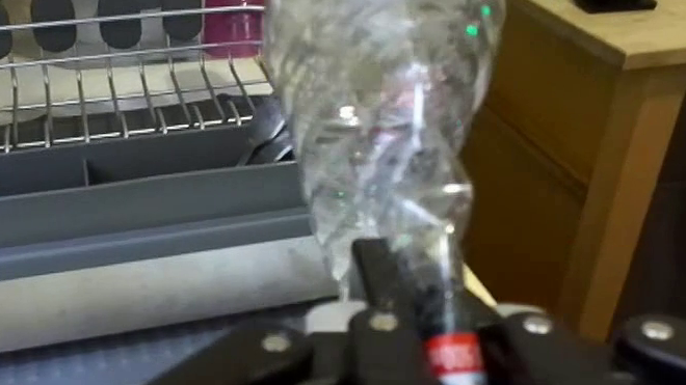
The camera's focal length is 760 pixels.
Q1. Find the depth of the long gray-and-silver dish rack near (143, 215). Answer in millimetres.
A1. The long gray-and-silver dish rack near (143, 215) sits about 416 millimetres away.

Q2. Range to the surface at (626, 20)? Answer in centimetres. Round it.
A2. 110 centimetres.

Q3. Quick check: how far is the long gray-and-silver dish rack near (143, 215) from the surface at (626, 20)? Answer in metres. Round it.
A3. I get 0.88 metres.

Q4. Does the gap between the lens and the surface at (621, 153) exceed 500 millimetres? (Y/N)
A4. Y.

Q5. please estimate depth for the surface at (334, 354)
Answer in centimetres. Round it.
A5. That's 13 centimetres.

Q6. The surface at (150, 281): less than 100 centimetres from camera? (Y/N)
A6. Y.

